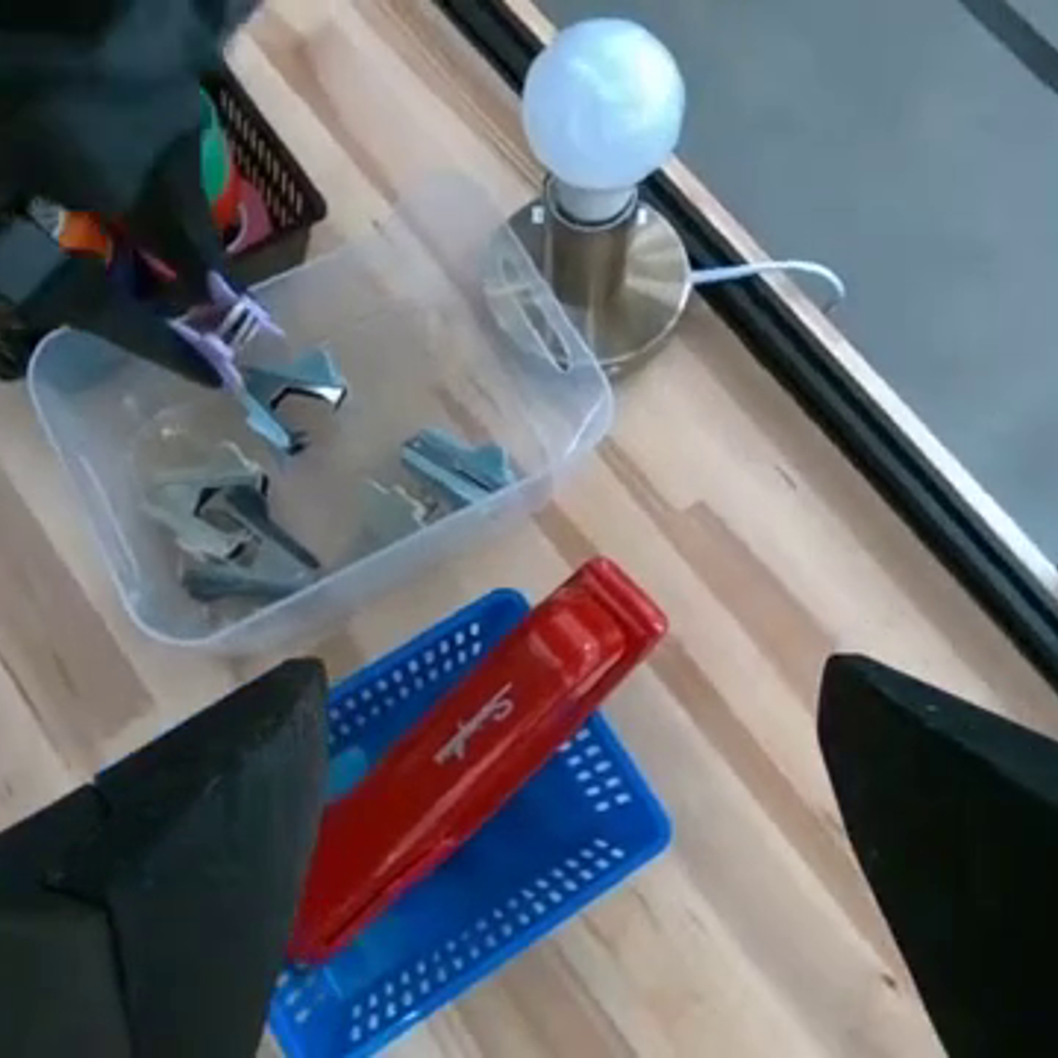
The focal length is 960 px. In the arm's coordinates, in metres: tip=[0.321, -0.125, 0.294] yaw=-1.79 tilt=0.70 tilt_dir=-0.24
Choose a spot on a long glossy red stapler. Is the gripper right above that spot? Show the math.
Long glossy red stapler: at (468, 747)
Spot straight below the gripper: (516, 820)
Gap right in the picture ≈ -0.018 m
Gap up in the picture ≈ 0.016 m
Picture right, in the arm's axes = (cos(yaw), sin(yaw)) = (cos(-1.79), sin(-1.79)) = (-0.217, -0.976)
Picture up, in the arm's axes = (-sin(yaw), cos(yaw)) = (0.976, -0.217)
Move = gap right × picture right + gap up × picture up = -0.018 × (-0.217, -0.976) + 0.016 × (0.976, -0.217) = (0.020, 0.014) m
Target = tip + move = (0.321, -0.125) + (0.020, 0.014) = (0.341, -0.111) m
Length of the move = √(0.020² + 0.014²) = 0.024 m
Lined up (within 0.02 m)? 0.024 ≥ 0.02, so no
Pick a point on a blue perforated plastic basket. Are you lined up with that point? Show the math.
Blue perforated plastic basket: at (553, 853)
Spot straight below the gripper: (516, 820)
Gap right in the picture ≈ 0.015 m
Gap up in the picture ≈ -0.014 m
Picture right, in the arm's axes = (cos(yaw), sin(yaw)) = (cos(-1.79), sin(-1.79)) = (-0.217, -0.976)
Picture up, in the arm's axes = (-sin(yaw), cos(yaw)) = (0.976, -0.217)
Move = gap right × picture right + gap up × picture up = 0.015 × (-0.217, -0.976) + (-0.014) × (0.976, -0.217) = (-0.017, -0.012) m
Target = tip + move = (0.321, -0.125) + (-0.017, -0.012) = (0.304, -0.137) m
Length of the move = √((-0.017)² + (-0.012)²) = 0.021 m
Lined up (within 0.02 m)? 0.021 ≥ 0.02, so no
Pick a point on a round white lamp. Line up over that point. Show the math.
Round white lamp: at (603, 107)
Spot straight below the gripper: (516, 820)
Gap right in the picture ≈ 0.025 m
Gap up in the picture ≈ 0.231 m
Picture right, in the arm's axes = (cos(yaw), sin(yaw)) = (cos(-1.79), sin(-1.79)) = (-0.217, -0.976)
Picture up, in the arm's axes = (-sin(yaw), cos(yaw)) = (0.976, -0.217)
Move = gap right × picture right + gap up × picture up = 0.025 × (-0.217, -0.976) + 0.231 × (0.976, -0.217) = (0.220, -0.075) m
Target = tip + move = (0.321, -0.125) + (0.220, -0.075) = (0.541, -0.200) m
Length of the move = √(0.220² + (-0.075)²) = 0.232 m
Lined up already (within 0.02 m)? 0.232 ≥ 0.02, so no
